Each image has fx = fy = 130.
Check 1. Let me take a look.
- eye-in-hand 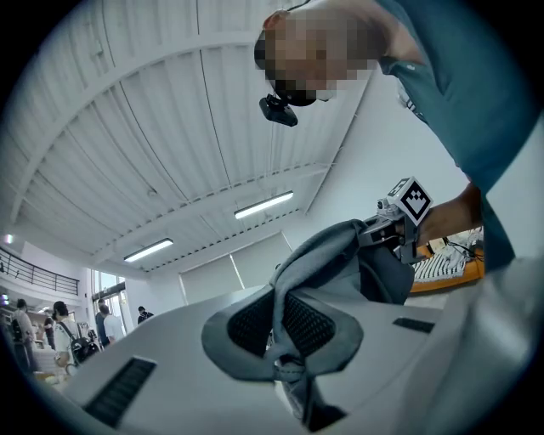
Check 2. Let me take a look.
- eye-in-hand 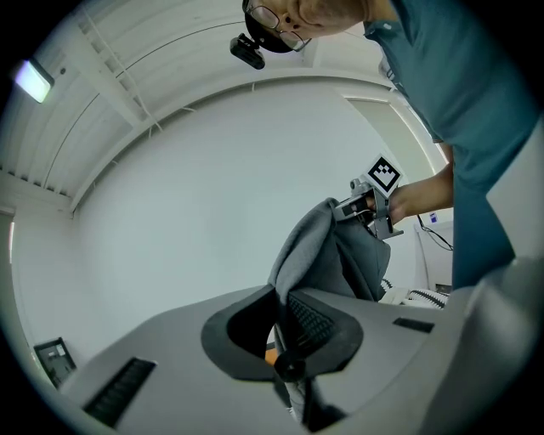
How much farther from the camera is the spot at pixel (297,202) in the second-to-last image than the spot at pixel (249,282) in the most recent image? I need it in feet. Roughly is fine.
9 feet
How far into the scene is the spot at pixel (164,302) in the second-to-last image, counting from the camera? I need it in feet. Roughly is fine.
~8 feet
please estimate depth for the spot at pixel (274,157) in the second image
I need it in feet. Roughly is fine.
~3 feet
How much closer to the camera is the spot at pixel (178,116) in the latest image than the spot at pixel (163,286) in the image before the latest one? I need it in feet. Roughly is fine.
6 feet
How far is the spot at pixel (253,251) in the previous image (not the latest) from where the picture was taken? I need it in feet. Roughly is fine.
~11 feet
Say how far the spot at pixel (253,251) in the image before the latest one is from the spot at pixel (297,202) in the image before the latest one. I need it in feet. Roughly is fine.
~6 feet
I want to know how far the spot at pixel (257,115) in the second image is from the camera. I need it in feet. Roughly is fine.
~3 feet
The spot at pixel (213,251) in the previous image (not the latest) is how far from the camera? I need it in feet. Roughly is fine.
~11 feet
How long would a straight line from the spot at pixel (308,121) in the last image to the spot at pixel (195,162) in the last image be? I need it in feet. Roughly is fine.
~3 feet
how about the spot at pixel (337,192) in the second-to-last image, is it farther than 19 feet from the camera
no
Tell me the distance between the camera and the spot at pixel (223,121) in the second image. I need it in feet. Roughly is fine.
~3 feet
